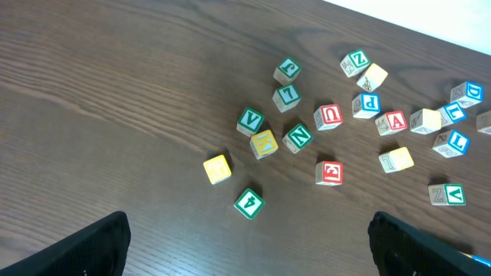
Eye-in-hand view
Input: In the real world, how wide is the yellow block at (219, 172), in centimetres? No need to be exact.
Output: 3
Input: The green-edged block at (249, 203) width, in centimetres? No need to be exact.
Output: 3
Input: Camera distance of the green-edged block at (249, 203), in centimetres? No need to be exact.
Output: 33
